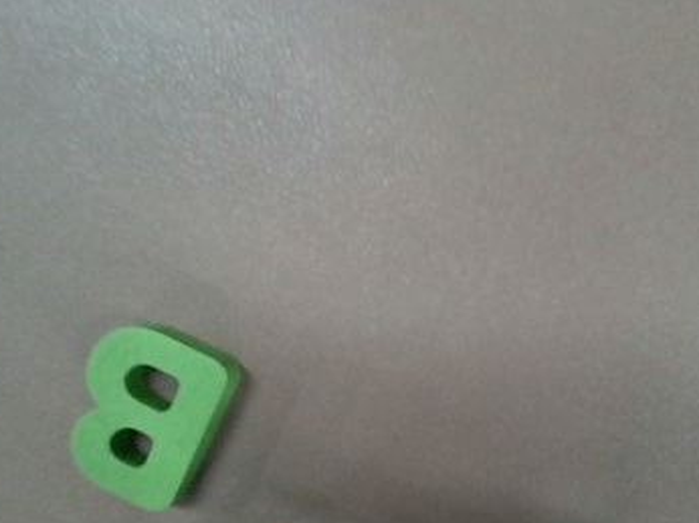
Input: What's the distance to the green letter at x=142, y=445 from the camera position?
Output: Roughly 15 centimetres from the viewpoint.
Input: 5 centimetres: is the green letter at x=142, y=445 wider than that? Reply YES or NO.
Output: NO
